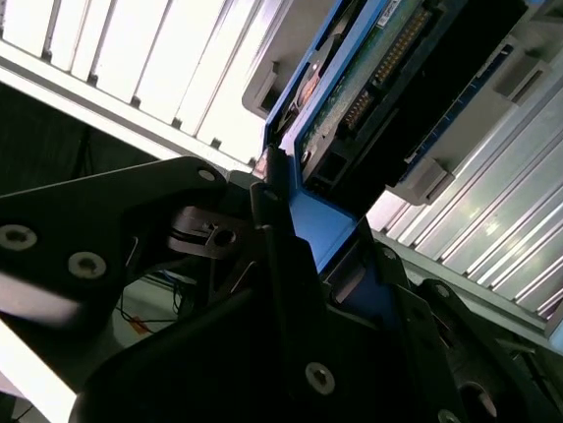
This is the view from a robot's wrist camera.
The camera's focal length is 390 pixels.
How far do you reckon the spot at pixel (x=203, y=82) is from the spot at pixel (x=109, y=187)?
[A] 6.9 inches
[B] 10.9 inches
B
How far do you reckon the spot at pixel (x=500, y=152) is from the spot at pixel (x=266, y=256)?
[A] 14.1 inches
[B] 28.7 inches
A
How far do you reckon the spot at pixel (x=372, y=52) is from the spot at pixel (x=522, y=281)?
[A] 17.1 inches
[B] 32.2 inches
A
What's the distance from my viewpoint to the spot at pixel (x=500, y=152)?
[A] 14.6 inches
[B] 6.6 inches
[C] 3.0 inches
A
